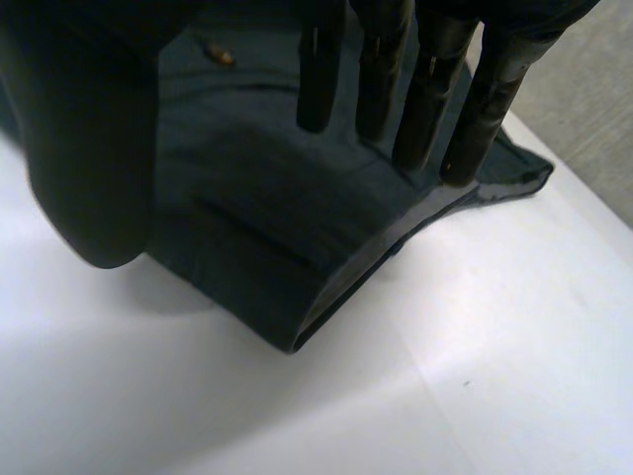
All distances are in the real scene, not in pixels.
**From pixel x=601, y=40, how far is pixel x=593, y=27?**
24 millimetres

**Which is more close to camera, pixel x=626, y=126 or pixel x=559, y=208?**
pixel x=559, y=208

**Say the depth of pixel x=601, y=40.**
556 millimetres

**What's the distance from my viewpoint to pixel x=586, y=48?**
571 millimetres

